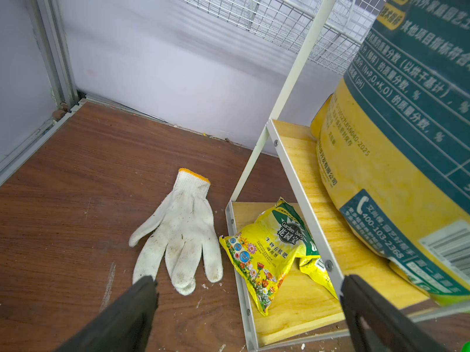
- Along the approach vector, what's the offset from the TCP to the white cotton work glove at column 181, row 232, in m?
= 0.175
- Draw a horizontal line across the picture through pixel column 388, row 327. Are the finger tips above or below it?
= above
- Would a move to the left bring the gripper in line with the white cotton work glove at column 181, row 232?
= yes
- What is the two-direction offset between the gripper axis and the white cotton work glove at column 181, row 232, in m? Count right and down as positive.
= [-0.101, 0.128]
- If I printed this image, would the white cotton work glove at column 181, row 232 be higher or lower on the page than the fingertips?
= higher
